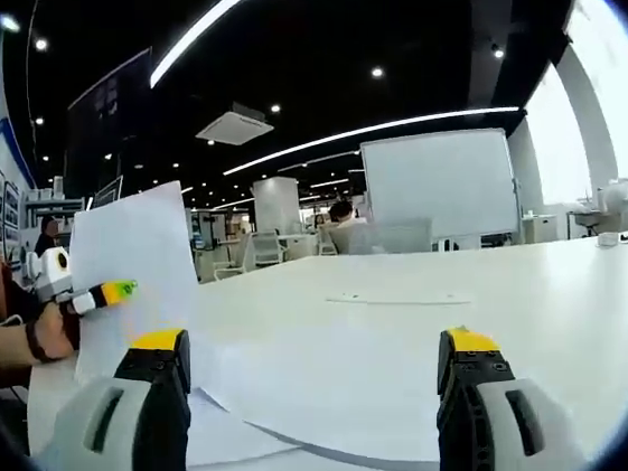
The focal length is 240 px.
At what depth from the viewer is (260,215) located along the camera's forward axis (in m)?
5.25

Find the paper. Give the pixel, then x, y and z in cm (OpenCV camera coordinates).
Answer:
(134,264), at (-25.5, 4.4, 26.5)

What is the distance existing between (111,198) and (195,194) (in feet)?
17.22

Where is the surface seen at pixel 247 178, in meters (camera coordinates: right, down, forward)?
(-1.552, -1.335, 5.283)

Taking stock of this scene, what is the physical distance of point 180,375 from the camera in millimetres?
76

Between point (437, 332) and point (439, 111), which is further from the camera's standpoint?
point (439, 111)

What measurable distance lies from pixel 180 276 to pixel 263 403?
0.20 metres

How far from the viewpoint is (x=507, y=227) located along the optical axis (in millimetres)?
1002

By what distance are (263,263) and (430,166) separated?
302.3cm

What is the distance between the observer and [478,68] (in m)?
2.09

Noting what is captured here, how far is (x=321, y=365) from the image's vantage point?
0.25m

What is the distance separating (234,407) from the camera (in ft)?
0.56

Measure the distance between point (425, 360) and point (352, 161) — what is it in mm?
5151

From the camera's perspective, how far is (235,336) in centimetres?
34.5

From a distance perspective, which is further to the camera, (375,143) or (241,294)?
(375,143)

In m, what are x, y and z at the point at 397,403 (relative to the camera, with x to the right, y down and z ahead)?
(0.075, 0.152, 0.163)

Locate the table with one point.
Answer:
(537, 292)

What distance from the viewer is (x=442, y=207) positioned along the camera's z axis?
3.785 ft

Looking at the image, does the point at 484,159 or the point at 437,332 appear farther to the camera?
the point at 484,159
